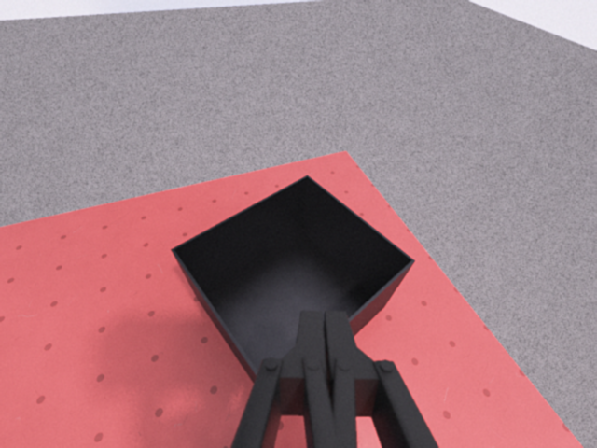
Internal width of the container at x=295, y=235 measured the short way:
11.5 centimetres
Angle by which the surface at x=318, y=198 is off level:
90°
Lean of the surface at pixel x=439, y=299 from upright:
90°
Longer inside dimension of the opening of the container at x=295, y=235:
12.8 centimetres
